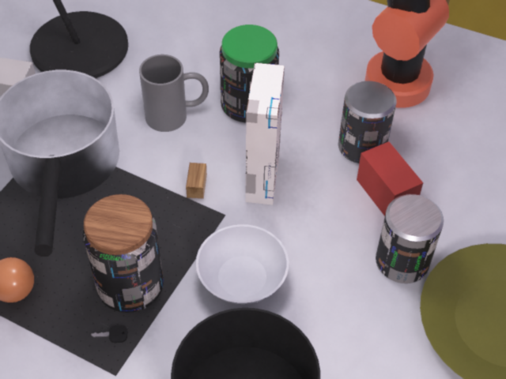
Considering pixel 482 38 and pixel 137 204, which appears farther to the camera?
pixel 482 38

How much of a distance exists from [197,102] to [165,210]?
19.3 cm

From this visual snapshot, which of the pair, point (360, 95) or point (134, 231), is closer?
point (134, 231)

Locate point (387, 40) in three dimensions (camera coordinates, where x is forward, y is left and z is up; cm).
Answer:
(125.4, -20.1, 22.2)

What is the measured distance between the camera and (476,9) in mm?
2757

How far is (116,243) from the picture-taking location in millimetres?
990

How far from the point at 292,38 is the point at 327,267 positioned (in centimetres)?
46.3

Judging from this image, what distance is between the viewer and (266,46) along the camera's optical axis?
122.9cm

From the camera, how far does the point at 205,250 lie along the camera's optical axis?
113.0 centimetres

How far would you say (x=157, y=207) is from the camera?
1.211 metres

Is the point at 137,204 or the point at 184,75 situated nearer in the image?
the point at 137,204

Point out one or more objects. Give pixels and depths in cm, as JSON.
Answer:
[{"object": "can", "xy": [409, 238], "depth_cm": 105.5}, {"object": "pot", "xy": [58, 129], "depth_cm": 129.5}]

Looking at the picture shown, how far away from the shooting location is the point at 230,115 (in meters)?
1.309

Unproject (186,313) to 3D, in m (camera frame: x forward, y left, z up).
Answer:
(1.106, 0.088, -0.164)

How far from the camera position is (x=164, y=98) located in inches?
48.91

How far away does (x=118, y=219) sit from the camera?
3.318ft

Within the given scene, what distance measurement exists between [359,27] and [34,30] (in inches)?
21.97

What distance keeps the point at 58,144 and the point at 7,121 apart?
3.26 inches
